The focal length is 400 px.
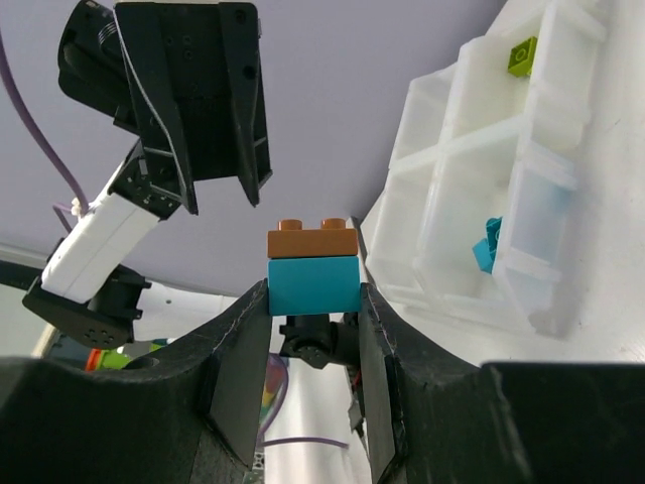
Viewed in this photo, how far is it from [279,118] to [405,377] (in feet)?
2.21

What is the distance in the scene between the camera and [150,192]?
0.35 metres

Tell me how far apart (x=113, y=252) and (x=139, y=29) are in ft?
0.89

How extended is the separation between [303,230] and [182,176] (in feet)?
0.34

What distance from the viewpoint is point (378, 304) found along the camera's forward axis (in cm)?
11.7

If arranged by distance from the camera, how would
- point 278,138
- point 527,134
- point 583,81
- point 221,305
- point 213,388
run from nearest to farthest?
1. point 213,388
2. point 527,134
3. point 583,81
4. point 221,305
5. point 278,138

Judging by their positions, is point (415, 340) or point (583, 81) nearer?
point (415, 340)

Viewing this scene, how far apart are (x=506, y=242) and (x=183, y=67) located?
0.27 metres

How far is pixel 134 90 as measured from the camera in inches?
8.43

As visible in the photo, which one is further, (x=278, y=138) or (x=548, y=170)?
(x=278, y=138)

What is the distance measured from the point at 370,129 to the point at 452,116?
10.99 inches

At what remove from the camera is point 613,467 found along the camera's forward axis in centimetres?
2.9

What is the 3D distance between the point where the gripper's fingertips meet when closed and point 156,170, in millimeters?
136

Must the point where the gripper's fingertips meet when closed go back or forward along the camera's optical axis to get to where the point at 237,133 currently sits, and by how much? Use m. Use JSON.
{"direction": "forward", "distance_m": 0.075}

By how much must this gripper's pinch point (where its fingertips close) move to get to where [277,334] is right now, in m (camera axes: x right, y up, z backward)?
(-0.067, -0.111, -0.397)

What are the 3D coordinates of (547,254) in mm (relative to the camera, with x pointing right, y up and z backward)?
(196, -13, -355)

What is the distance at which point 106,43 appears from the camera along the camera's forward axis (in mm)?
272

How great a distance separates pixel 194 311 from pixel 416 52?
524 mm

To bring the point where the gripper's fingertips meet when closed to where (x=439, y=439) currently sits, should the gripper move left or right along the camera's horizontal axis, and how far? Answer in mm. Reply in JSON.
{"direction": "right", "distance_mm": 18}

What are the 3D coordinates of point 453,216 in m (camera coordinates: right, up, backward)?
(0.137, 0.026, -0.443)

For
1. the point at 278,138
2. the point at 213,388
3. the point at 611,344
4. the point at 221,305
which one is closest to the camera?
the point at 213,388

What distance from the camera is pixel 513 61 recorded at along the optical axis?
0.47m

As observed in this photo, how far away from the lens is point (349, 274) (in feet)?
0.45

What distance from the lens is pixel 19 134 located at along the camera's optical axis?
2.081ft

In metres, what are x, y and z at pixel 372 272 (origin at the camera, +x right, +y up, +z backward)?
(0.058, -0.045, -0.545)

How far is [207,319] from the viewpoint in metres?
0.52

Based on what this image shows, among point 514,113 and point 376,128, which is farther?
point 376,128
